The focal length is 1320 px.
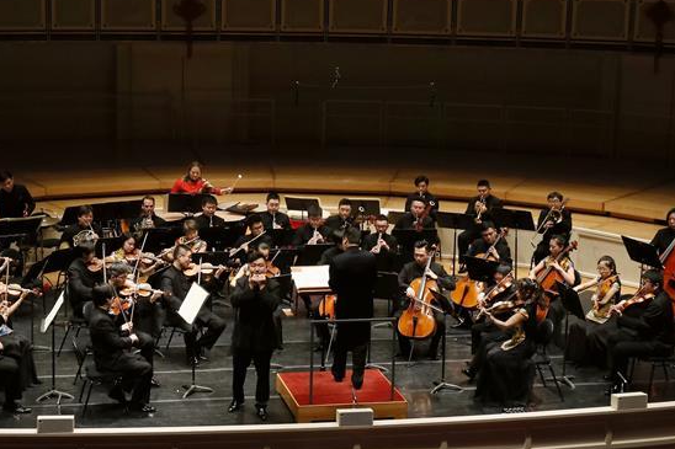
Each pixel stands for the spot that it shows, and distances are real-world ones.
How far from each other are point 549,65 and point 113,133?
7.94 metres

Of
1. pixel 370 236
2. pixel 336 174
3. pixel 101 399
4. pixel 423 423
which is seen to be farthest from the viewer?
pixel 336 174

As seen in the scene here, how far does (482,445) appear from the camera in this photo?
35.3ft

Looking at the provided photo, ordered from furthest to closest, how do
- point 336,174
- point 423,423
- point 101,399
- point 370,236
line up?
1. point 336,174
2. point 370,236
3. point 101,399
4. point 423,423

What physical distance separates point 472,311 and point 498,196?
555 centimetres

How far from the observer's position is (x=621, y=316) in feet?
43.5

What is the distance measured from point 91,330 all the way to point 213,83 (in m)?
11.8

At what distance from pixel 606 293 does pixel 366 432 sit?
3.89 m

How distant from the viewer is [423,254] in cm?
1374

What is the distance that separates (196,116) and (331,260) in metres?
10.8

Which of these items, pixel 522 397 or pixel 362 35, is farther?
pixel 362 35

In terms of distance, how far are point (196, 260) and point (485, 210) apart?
381 centimetres

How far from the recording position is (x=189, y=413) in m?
12.2

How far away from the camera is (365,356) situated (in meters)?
12.3

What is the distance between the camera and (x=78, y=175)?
2037cm

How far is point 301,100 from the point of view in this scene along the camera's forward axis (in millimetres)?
24258

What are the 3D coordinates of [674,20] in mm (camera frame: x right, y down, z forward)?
(5310, -3229, 21137)

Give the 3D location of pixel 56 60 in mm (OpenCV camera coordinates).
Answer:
(-5032, -2931, 23424)

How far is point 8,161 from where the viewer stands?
21.3 meters

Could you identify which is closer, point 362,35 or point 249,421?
point 249,421

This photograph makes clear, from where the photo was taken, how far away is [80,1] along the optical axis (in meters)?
21.4

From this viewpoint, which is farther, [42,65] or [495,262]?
[42,65]

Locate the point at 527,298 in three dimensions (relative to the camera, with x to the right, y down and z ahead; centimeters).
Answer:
(176, 68, 1237)
